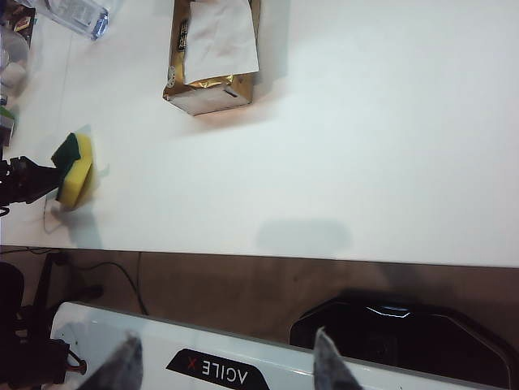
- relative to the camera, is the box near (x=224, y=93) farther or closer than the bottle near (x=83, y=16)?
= closer
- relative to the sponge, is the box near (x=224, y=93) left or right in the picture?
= right
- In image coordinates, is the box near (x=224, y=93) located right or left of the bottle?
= right
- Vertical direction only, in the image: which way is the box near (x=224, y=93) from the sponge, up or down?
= up
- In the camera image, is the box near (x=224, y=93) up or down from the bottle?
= down
